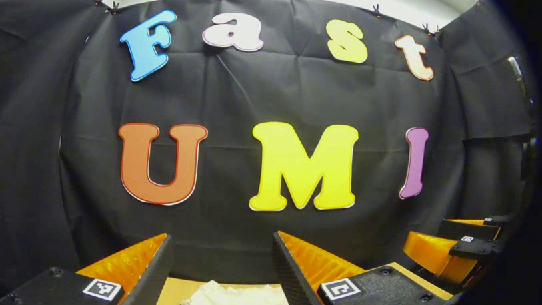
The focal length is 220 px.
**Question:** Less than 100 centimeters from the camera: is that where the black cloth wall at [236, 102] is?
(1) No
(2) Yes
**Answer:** (2) Yes

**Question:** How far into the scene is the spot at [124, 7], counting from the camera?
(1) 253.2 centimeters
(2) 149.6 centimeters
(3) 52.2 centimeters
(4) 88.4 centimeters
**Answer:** (3) 52.2 centimeters

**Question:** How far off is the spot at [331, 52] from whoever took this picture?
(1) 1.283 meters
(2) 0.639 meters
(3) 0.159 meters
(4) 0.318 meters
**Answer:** (2) 0.639 meters

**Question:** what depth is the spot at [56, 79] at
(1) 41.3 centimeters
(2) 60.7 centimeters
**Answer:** (1) 41.3 centimeters

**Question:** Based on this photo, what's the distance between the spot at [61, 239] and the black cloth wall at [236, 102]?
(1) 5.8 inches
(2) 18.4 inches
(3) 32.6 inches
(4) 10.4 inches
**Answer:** (3) 32.6 inches

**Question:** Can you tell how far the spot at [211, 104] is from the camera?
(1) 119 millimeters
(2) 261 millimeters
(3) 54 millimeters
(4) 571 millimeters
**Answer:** (4) 571 millimeters

